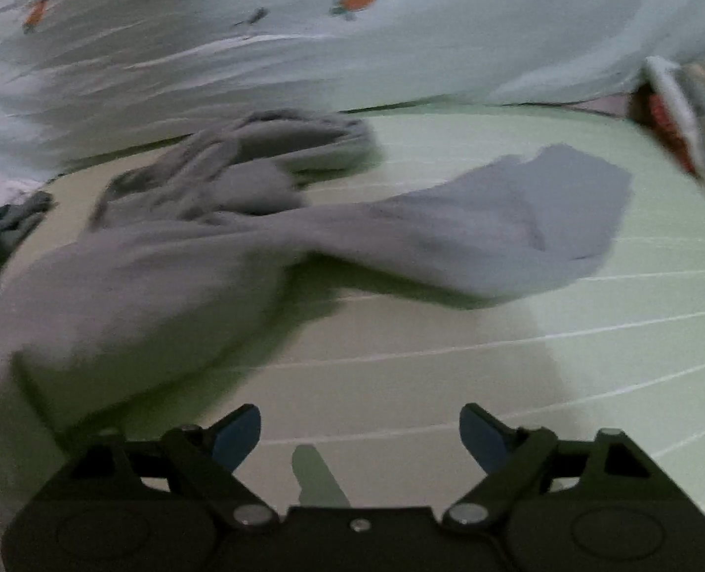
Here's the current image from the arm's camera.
pixel (464, 151) vs pixel (601, 228) farther: pixel (464, 151)
pixel (484, 96) vs pixel (173, 152) farther: pixel (484, 96)
pixel (430, 126) vs pixel (186, 462) farther: pixel (430, 126)
pixel (526, 38) z-depth (mm): 378
d(pixel (601, 228), pixel (173, 152)) (mm): 472
pixel (484, 96) distance from pixel (430, 126) (mm): 134
